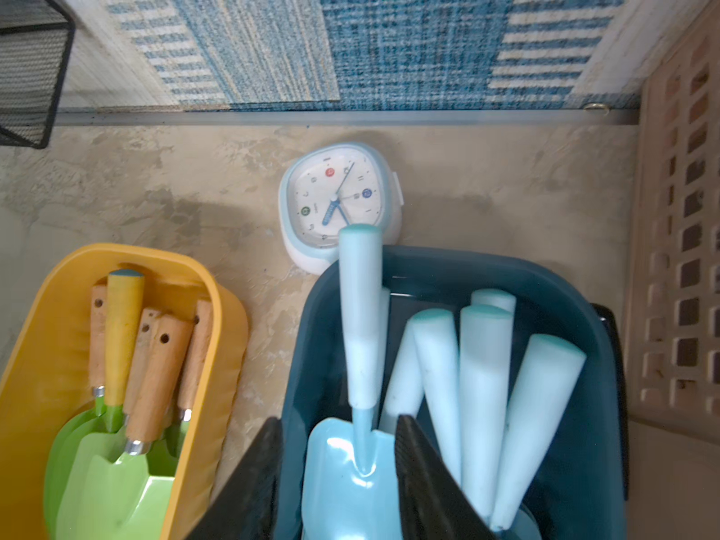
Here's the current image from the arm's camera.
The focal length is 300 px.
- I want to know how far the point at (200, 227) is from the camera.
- Around 29.0cm.
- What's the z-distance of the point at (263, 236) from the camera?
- Around 27.8cm.
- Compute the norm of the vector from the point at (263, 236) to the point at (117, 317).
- Around 13.1cm.
